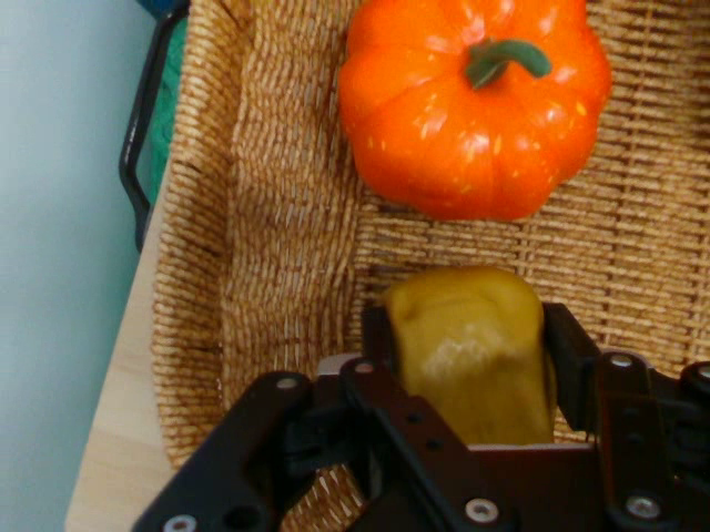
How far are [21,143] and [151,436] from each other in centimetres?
22.0

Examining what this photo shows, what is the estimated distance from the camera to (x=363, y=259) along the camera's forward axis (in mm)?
242

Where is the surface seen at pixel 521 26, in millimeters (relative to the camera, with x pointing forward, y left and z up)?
(191, -47, 68)

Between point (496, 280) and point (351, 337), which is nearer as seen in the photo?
point (496, 280)

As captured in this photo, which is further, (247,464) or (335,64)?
(335,64)

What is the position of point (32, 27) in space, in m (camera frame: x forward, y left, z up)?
(0.390, 0.186, 0.138)

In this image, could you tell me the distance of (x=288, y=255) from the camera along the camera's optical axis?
9.16 inches

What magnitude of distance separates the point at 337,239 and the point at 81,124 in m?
0.276

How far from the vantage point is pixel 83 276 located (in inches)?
17.99

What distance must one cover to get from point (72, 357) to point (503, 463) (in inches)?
15.73

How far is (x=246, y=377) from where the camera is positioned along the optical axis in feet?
0.690

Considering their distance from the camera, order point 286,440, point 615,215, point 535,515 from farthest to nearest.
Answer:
point 615,215 → point 286,440 → point 535,515

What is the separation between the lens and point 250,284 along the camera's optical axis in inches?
8.45

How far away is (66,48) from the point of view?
1.379 ft

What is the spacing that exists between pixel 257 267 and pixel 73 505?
0.427ft

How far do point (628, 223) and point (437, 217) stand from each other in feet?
0.231

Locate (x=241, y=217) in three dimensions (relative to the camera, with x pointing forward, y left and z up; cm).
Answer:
(20.9, 3.6, 1.5)

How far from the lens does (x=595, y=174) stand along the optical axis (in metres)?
0.235

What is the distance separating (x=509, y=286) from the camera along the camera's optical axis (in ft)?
0.619

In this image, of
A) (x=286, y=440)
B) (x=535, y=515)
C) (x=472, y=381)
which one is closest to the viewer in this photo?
(x=535, y=515)

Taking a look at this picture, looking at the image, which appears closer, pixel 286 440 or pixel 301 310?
pixel 286 440

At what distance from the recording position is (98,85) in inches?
17.88

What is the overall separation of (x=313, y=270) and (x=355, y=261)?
16mm
